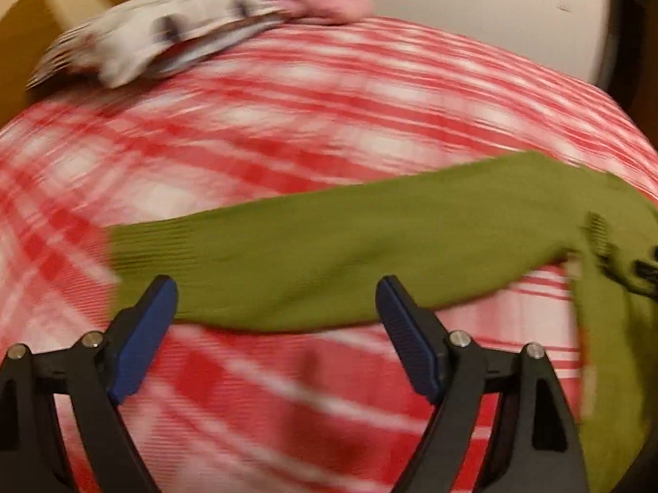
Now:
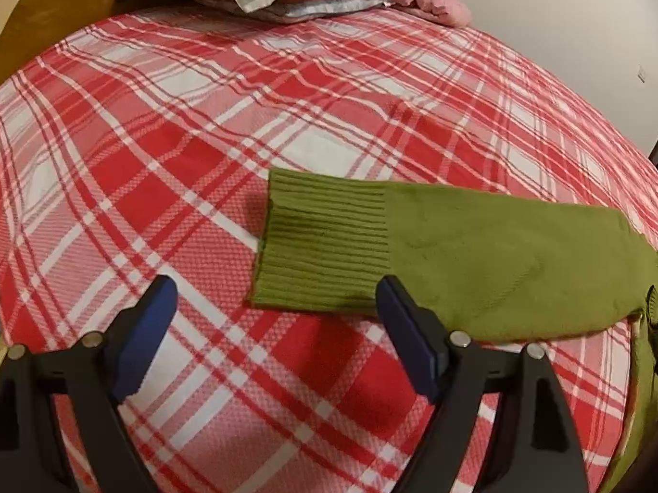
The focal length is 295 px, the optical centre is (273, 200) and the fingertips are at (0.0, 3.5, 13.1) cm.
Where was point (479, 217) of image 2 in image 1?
[293, 219]
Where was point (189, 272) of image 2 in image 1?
[82, 306]
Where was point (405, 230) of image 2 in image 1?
[212, 248]
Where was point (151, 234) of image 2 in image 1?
[56, 286]
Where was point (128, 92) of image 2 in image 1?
[36, 184]
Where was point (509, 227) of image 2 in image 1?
[333, 219]
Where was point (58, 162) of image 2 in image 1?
out of view
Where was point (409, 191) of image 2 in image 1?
[221, 215]
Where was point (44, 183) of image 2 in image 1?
out of view
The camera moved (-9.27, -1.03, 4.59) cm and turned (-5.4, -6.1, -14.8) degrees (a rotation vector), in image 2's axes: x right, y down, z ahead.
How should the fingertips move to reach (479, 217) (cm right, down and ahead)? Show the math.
Match in image 1: (293, 219)
Lens distortion: too large to triangulate
Estimated depth ≈ 15.0 cm
Right of the camera ≈ 12.7 cm
Down from the camera ≈ 1.0 cm
From the fingertips = (right, down, depth) - fingertips = (12.7, 1.0, 15.0) - (0.0, 3.5, 13.1) = (12.7, -2.5, 1.9) cm
Is that point where the fingertips would close? no
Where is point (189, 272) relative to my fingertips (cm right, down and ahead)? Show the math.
Match in image 1: (82, 306)
Lens distortion: too large to triangulate
Estimated depth ≈ 13.6 cm
Right of the camera ≈ -4.1 cm
Down from the camera ≈ 3.5 cm
From the fingertips = (right, down, depth) - fingertips = (-4.1, 3.5, 13.6) - (0.0, 3.5, 13.1) = (-4.1, 0.0, 0.5) cm
Is that point where the fingertips would close? maybe
